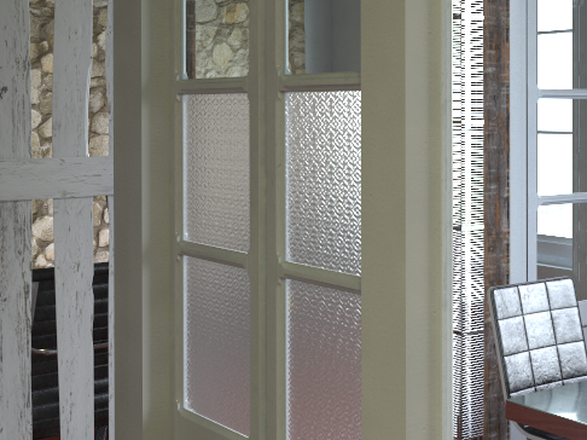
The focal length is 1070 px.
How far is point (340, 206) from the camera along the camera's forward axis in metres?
2.32

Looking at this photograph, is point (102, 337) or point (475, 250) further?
point (475, 250)

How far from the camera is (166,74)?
291 centimetres

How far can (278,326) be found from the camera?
2.53 meters

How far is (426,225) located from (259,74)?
0.72 meters

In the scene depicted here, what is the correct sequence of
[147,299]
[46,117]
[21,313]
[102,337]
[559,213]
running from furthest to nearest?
[46,117]
[559,213]
[102,337]
[21,313]
[147,299]

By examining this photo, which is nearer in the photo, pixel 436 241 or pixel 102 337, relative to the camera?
pixel 436 241

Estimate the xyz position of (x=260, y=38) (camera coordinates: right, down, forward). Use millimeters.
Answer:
(-79, -432, 2528)

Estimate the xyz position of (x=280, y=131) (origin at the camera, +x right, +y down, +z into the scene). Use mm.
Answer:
(-29, -206, 2485)

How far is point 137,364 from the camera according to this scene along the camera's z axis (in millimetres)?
2977

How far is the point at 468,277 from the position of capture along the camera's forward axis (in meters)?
4.02

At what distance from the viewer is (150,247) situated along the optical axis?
2931 mm

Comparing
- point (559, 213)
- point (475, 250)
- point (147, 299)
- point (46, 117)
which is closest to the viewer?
point (147, 299)

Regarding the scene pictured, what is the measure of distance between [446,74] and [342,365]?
71 cm

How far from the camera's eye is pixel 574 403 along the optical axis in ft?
10.5

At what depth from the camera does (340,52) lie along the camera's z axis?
228 centimetres

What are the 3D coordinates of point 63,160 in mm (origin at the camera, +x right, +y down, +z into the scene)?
(-676, -180, 3216)

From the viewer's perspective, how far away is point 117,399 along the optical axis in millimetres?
3093

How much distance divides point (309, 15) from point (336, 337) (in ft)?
2.34

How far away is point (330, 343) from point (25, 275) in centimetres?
119

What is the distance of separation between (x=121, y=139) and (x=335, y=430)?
1074 millimetres

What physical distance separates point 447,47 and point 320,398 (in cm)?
87

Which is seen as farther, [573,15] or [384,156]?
[573,15]
